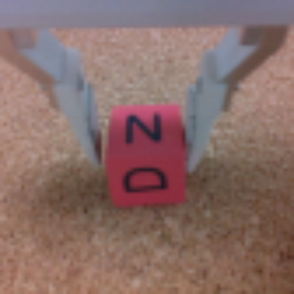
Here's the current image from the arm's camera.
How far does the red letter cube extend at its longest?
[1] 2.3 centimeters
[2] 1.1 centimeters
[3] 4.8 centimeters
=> 3
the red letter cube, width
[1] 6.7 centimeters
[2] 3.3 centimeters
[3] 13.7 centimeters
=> 2
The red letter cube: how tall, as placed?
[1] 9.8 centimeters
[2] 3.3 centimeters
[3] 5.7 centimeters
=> 2
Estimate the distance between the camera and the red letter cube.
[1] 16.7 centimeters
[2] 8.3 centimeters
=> 1
